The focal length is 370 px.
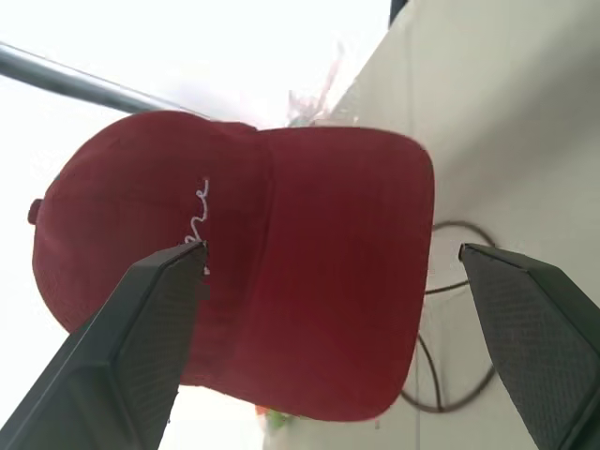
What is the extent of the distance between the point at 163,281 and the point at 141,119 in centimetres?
12.8

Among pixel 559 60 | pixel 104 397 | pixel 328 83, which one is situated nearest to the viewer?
pixel 104 397

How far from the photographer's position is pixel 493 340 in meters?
0.088

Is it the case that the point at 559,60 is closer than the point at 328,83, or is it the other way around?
the point at 559,60

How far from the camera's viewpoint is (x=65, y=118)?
74.9 cm

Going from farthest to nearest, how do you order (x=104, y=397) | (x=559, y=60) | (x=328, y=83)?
1. (x=328, y=83)
2. (x=559, y=60)
3. (x=104, y=397)

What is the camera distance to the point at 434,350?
12.59 inches

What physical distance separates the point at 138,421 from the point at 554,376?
2.94 inches

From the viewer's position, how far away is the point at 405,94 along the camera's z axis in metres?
0.528

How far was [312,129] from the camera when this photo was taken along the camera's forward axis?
0.175 metres

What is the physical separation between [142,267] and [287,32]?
31.90 inches

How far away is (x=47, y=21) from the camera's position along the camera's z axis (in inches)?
27.58

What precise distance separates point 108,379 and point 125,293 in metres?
0.016

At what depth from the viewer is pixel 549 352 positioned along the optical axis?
0.068 m

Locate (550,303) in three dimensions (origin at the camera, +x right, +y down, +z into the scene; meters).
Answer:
(0.047, 0.014, 0.068)

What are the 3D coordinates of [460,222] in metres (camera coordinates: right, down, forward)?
(0.146, -0.003, 0.334)

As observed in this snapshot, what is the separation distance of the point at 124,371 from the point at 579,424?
0.251ft

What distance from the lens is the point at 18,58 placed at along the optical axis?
0.731m

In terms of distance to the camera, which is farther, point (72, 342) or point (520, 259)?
point (520, 259)

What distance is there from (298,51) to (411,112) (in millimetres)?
416

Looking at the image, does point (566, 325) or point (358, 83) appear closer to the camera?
point (566, 325)

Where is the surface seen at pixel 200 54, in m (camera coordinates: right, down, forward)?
(-0.213, -0.367, 0.788)

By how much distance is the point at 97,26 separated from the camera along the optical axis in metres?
0.717
